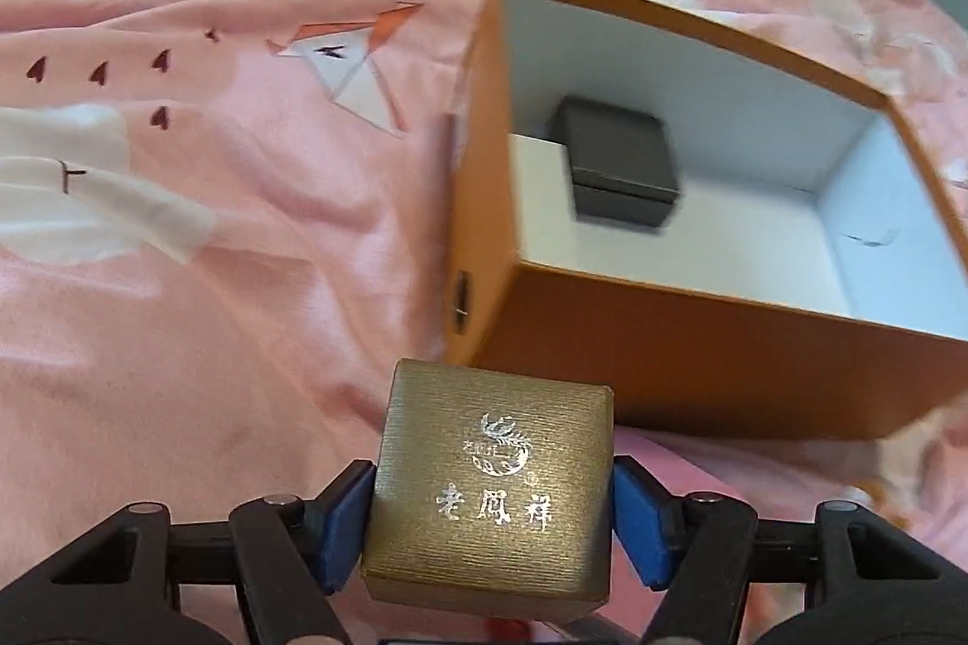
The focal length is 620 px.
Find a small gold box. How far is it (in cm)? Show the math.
Location: (493, 479)
Endpoints: (480, 614), (513, 376)
Apparent span = √((513 - 480)² + (614 - 376)²) = 240 px
Actual span ≈ 5.6 cm
Distance = focal length · actual span / apparent span = 620 · 5.6 / 240 = 14.5 cm
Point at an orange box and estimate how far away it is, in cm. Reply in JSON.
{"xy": [810, 292], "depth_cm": 39.4}
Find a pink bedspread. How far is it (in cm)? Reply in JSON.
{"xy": [138, 244], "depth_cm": 20.8}
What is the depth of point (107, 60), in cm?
27.3
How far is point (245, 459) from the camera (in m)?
0.188
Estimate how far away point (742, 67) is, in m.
0.352
